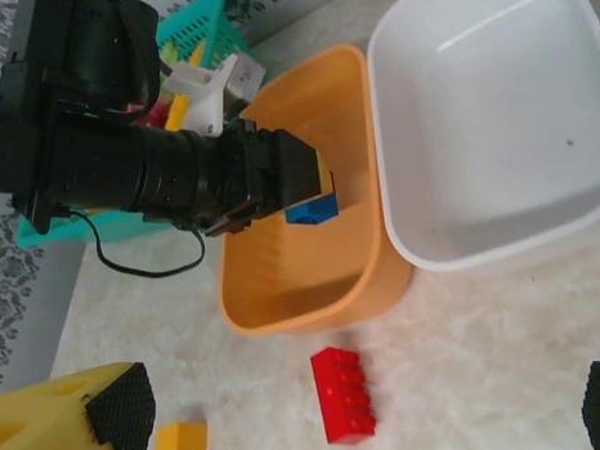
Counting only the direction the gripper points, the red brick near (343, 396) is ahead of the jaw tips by 0.188 m.
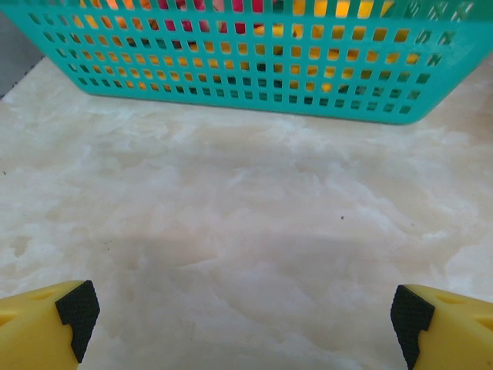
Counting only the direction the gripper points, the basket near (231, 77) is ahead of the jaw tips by 0.158 m.
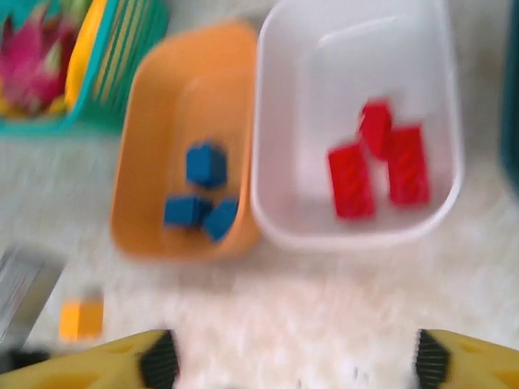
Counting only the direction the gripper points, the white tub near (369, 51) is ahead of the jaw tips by 0.327 m.
